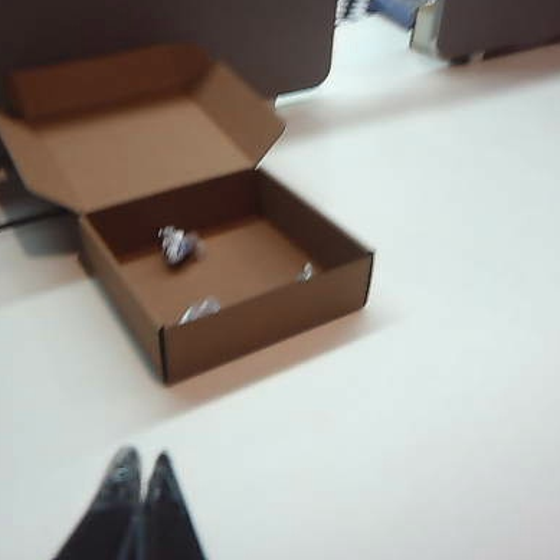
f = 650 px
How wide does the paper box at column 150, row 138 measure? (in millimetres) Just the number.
256
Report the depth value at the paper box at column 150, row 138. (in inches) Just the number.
28.9
